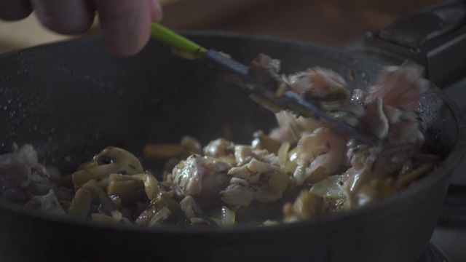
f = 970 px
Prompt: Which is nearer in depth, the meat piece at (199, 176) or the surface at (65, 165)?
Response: meat piece at (199, 176)

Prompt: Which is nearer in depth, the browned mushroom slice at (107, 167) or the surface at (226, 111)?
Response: browned mushroom slice at (107, 167)

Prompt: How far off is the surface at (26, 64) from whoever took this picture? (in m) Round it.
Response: 0.56

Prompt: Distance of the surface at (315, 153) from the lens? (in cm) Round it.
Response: 52

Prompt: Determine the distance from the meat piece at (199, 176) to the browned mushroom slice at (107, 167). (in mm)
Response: 57

